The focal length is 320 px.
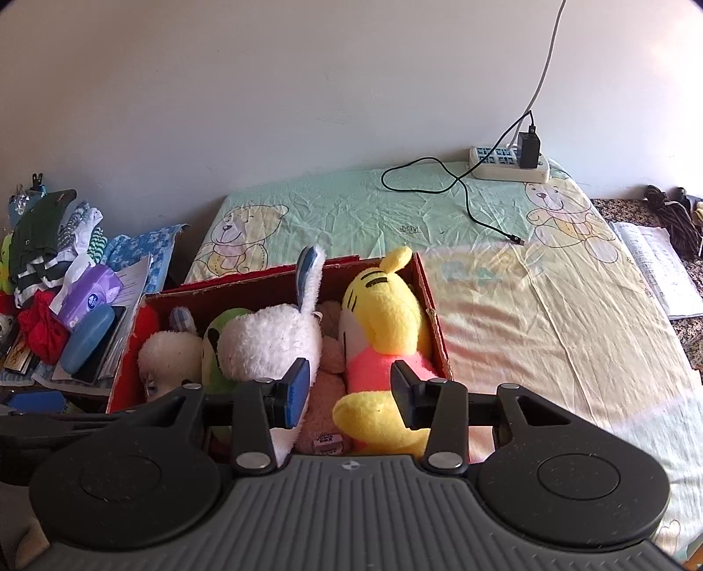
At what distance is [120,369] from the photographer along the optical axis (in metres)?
0.25

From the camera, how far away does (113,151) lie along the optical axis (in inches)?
23.04

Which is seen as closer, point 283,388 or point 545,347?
point 283,388

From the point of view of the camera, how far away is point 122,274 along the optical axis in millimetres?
578

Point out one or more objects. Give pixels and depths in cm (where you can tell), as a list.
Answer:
- wrinkled pale green bear-print bedsheet (408, 229): 52.3 cm
- white paper sheets (659, 268)

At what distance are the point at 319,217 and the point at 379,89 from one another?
27.9 cm

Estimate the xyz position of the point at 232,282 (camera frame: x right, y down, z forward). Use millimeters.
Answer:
(-117, -3, 305)

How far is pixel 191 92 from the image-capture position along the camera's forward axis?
0.52 meters

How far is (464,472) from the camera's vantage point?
54mm

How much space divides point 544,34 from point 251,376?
752mm

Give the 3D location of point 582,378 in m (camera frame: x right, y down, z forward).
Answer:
(0.271, 0.110, 0.306)

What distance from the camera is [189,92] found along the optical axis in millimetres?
521

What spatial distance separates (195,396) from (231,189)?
710 mm

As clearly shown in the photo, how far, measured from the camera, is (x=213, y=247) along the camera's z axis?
0.57 meters

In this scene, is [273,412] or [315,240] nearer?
[273,412]

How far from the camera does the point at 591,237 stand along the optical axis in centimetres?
45.1

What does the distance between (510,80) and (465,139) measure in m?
0.17

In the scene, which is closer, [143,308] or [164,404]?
[164,404]
